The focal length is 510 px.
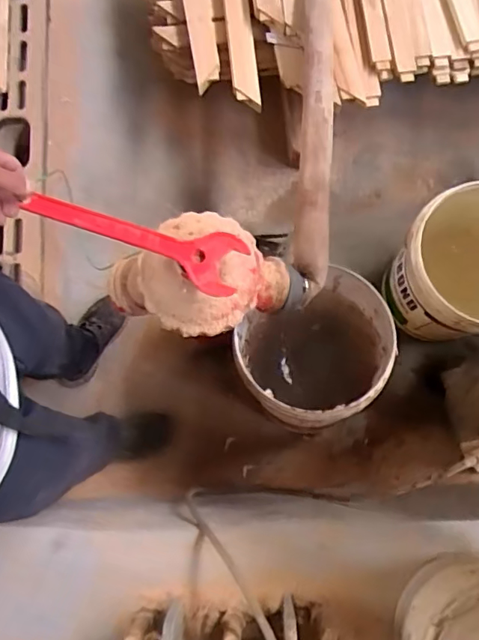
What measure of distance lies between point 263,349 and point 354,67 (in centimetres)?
72.1

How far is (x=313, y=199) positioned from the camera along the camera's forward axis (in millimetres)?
1007

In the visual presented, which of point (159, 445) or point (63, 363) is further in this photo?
point (159, 445)

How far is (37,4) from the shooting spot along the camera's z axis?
1.40 m

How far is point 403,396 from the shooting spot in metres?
1.30

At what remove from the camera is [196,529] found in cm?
90.5

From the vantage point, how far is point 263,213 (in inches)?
55.68

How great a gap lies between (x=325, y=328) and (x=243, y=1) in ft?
2.81

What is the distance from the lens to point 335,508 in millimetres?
992

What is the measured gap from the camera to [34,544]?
2.923 feet

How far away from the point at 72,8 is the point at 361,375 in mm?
1364

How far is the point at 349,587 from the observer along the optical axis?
87.3 centimetres

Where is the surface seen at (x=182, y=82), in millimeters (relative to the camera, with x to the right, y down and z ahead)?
(-157, -657, 1424)

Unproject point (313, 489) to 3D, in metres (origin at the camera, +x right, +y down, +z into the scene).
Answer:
(0.173, 0.394, 1.193)

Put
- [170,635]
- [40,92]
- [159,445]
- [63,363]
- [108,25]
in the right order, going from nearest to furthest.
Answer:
[170,635] < [63,363] < [159,445] < [40,92] < [108,25]

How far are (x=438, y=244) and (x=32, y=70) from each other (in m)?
1.13

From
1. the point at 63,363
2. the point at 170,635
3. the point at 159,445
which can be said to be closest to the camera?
the point at 170,635

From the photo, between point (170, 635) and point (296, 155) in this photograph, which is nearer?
point (170, 635)

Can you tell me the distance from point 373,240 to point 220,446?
0.67 metres

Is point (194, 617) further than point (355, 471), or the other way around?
point (355, 471)

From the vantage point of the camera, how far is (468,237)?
107.9 cm

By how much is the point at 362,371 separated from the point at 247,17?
3.008 feet

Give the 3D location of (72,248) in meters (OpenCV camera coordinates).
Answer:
(-0.435, -0.186, 1.336)
